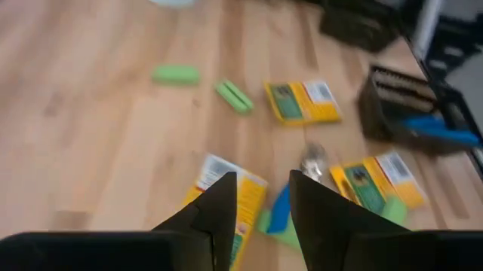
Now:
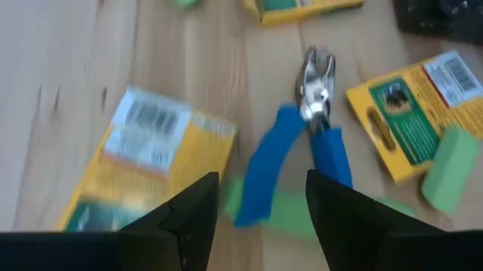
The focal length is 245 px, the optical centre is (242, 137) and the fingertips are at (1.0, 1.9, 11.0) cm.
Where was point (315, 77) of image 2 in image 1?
[311, 158]
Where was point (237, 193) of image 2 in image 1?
[267, 219]
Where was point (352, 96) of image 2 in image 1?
[333, 171]
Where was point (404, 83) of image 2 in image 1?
[364, 168]
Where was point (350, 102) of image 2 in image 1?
[331, 174]
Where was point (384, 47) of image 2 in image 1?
[354, 144]
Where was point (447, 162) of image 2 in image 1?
[388, 215]
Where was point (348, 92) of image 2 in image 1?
[330, 169]
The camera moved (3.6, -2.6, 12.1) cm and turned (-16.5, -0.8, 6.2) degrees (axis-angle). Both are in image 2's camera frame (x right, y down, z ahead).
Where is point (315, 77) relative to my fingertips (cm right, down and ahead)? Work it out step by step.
Same point in image 1: (311, 158)
Lens distortion: small
With the camera's turn undone = (311, 158) rotated by (16.5, 0.8, -6.2) degrees = (314, 79)
Shift in y = 79 - 77 = 2 px, too small to triangulate
Depth by eye ≈ 17.2 cm
Right of the camera = (x - centre x) * depth / focal length = (315 - 242) * 17.2 / 245 = 5.1 cm
Down from the camera = (y - centre y) * depth / focal length = (77 - 137) * 17.2 / 245 = -4.2 cm
From the fingertips = (right, down, depth) - fingertips = (5.1, -4.2, 17.2) - (1.0, 1.9, 11.0) = (4.1, -6.1, 6.2) cm
If I closed now, would that point be between the fingertips? no
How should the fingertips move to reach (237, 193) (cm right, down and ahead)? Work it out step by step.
Same point in image 1: (267, 219)
Lens distortion: small
With the camera's turn undone = (267, 219) rotated by (16.5, 0.8, -6.2) degrees = (274, 143)
Shift in y = 143 - 193 = -50 px
Pixels from centre = 143 - 137 = 6 px
Depth = (focal length * move down - pixels from centre * move ahead) / shift = (245 * (-2.6) - 6 * 12.1) / (-50) = (-637 - 72.6) / (-50) = -709.6 / (-50) = 14.2 cm
Right of the camera = (x - centre x) * depth / focal length = (237 - 242) * 14.2 / 245 = -0.3 cm
Down from the camera = (y - centre y) * depth / focal length = (193 - 137) * 14.2 / 245 = 3.2 cm
From the fingertips = (right, down, depth) - fingertips = (-0.3, 3.2, 14.2) - (1.0, 1.9, 11.0) = (-1.3, 1.3, 3.2) cm
If I closed now, would that point be between the fingertips? no
